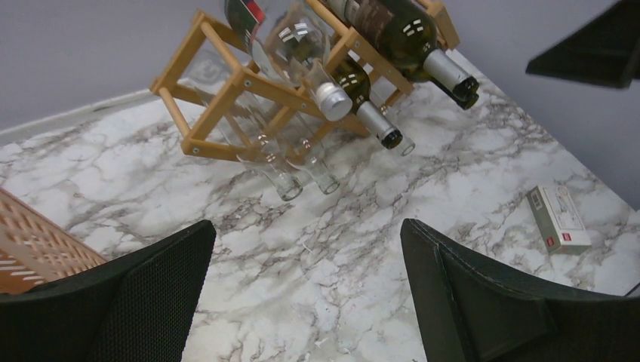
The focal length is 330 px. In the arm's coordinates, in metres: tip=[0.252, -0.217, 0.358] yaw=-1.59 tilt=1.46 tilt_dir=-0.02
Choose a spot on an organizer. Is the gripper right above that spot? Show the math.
Organizer: pixel (207, 29)
Going straight down, the gripper lands at: (293, 342)
Error right in the picture ≈ -0.121 m
Error up in the picture ≈ 0.305 m
Picture right, in the arm's axes = (cos(yaw), sin(yaw)) = (cos(-1.59), sin(-1.59)) = (-0.019, -1.000)
Picture up, in the arm's axes = (-sin(yaw), cos(yaw)) = (1.000, -0.019)
Move = error right × picture right + error up × picture up = -0.121 × (-0.019, -1.000) + 0.305 × (1.000, -0.019) = (0.307, 0.115) m
Target = tip + move = (0.252, -0.217) + (0.307, 0.115) = (0.559, -0.102) m
Length of the move = √(0.307² + 0.115²) = 0.328 m
Lined up (within 0.02 m)? 0.328 ≥ 0.02, so no
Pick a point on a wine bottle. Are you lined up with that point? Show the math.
Wine bottle: pixel (349, 75)
Going straight down, the gripper lands at: (293, 342)
Error right in the picture ≈ 0.060 m
Error up in the picture ≈ 0.310 m
Picture right, in the arm's axes = (cos(yaw), sin(yaw)) = (cos(-1.59), sin(-1.59)) = (-0.019, -1.000)
Picture up, in the arm's axes = (-sin(yaw), cos(yaw)) = (1.000, -0.019)
Move = error right × picture right + error up × picture up = 0.060 × (-0.019, -1.000) + 0.310 × (1.000, -0.019) = (0.309, -0.066) m
Target = tip + move = (0.252, -0.217) + (0.309, -0.066) = (0.561, -0.283) m
Length of the move = √(0.309² + (-0.066)²) = 0.316 m
Lined up (within 0.02 m)? 0.316 ≥ 0.02, so no
